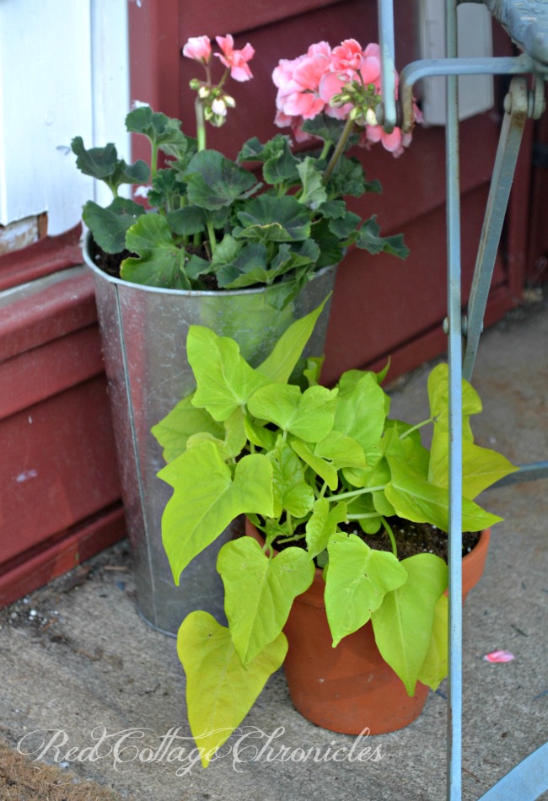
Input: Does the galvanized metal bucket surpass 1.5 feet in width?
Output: no
